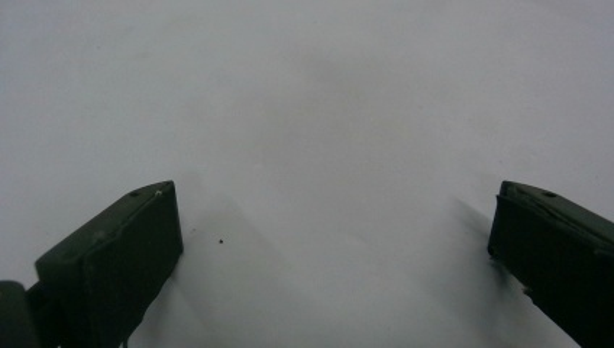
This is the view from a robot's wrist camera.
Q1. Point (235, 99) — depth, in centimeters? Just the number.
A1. 12

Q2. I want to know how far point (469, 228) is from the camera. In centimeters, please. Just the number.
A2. 10

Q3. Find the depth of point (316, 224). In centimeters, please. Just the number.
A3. 10

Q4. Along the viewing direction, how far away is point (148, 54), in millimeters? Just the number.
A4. 132

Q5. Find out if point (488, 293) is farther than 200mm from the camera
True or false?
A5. False

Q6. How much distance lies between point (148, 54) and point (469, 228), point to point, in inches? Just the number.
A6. 6

